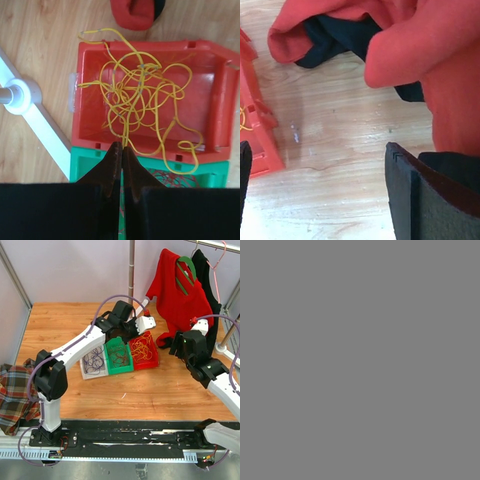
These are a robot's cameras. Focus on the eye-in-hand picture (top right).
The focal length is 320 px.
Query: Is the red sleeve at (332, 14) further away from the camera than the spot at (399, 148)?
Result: Yes
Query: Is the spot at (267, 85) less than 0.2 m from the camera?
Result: No
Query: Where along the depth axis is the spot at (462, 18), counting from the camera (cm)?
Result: 12.2 cm
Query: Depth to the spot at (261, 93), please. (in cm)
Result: 36.1 cm
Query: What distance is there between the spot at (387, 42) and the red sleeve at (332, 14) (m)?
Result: 0.137 m
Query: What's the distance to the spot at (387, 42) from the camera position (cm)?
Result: 18.4 cm
